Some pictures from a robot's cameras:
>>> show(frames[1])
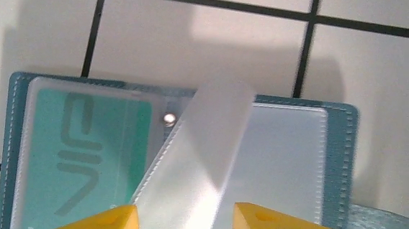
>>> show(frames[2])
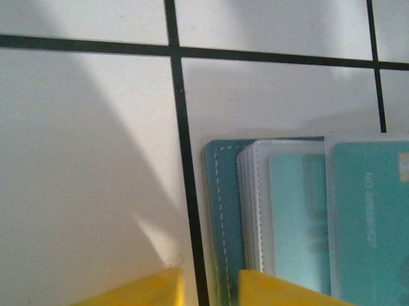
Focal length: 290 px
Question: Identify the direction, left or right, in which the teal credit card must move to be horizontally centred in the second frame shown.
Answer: left

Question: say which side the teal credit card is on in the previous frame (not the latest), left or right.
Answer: left

